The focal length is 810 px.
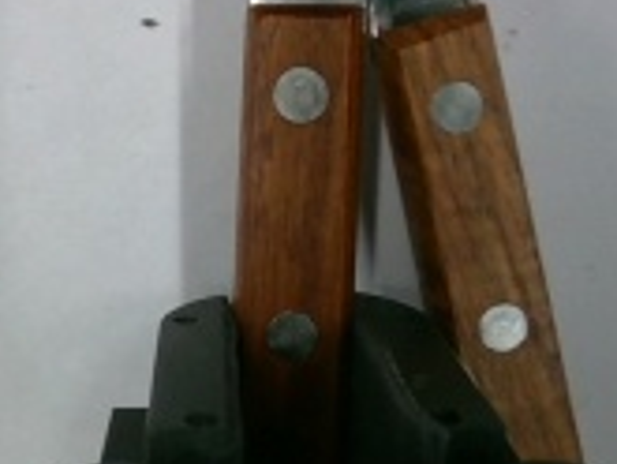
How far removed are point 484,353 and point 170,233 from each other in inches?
1.77

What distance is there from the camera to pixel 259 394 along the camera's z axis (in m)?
0.09

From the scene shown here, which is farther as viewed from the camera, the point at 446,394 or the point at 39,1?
the point at 39,1

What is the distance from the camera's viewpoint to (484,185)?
8.8 cm

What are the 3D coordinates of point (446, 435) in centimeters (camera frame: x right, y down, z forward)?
(1.2, 1.7, 6.9)

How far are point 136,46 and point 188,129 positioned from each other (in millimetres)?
13

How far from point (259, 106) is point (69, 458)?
0.06 meters

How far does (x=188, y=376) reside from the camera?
0.08 m

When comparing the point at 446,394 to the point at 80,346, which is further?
the point at 80,346

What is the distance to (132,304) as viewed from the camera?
4.33 inches

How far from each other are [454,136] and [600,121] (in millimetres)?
36

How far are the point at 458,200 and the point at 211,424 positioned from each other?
0.04 m

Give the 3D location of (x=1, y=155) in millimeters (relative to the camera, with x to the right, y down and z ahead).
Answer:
(-41, -10, 106)

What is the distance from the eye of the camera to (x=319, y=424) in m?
0.09

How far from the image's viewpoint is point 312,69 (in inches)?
3.41

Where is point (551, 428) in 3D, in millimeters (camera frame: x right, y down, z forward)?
(26, 21, 89)

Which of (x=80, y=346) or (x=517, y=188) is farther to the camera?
(x=80, y=346)

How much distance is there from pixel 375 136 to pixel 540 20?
0.095ft

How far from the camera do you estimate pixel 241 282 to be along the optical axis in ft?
0.29

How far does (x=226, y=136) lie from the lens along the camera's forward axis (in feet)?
0.36

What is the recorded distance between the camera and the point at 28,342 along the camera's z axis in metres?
0.11
